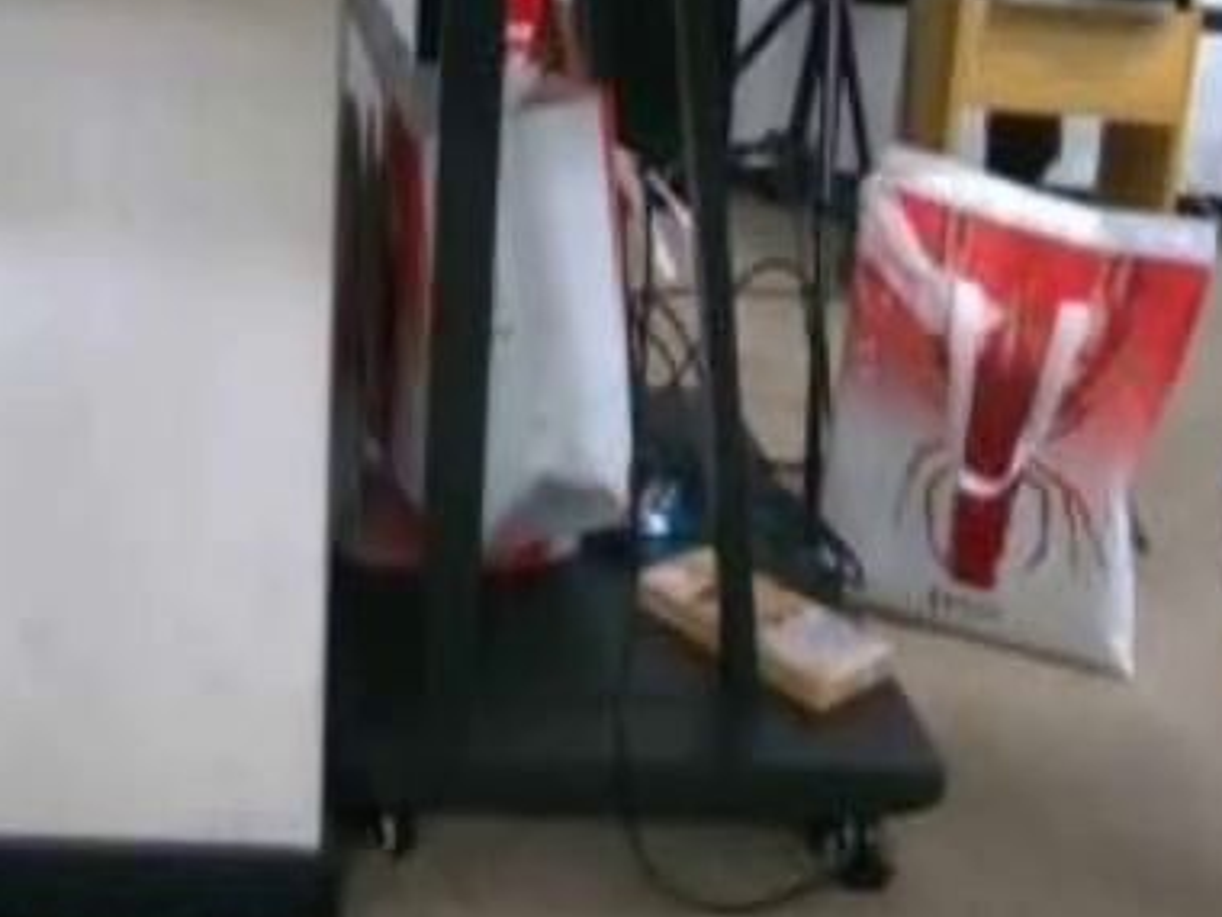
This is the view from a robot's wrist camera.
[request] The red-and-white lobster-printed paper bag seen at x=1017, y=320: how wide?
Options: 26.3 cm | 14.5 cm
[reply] 26.3 cm
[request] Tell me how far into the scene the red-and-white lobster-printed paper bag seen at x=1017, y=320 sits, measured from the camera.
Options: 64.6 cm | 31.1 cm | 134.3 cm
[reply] 134.3 cm
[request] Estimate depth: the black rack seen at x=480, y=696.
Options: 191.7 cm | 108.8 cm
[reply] 108.8 cm
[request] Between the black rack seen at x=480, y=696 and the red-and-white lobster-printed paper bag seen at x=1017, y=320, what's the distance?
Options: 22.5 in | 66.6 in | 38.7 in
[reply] 22.5 in
